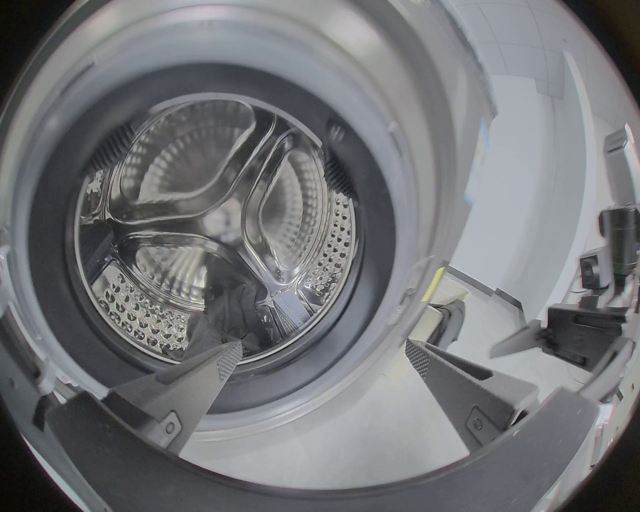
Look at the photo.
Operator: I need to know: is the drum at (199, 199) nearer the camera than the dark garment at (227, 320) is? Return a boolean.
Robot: True
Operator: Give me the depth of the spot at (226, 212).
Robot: Depth: 31.7 cm.
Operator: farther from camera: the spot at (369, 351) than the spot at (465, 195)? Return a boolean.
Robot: True
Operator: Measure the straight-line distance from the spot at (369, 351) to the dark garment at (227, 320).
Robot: They're about 29.2 cm apart.
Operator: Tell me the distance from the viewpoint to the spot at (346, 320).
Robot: It's roughly 21.4 cm from the lens.
